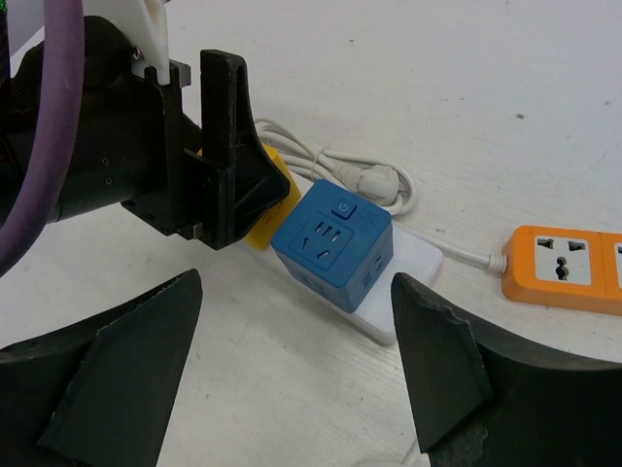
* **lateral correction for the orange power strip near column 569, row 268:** Right
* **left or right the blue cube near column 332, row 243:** Right
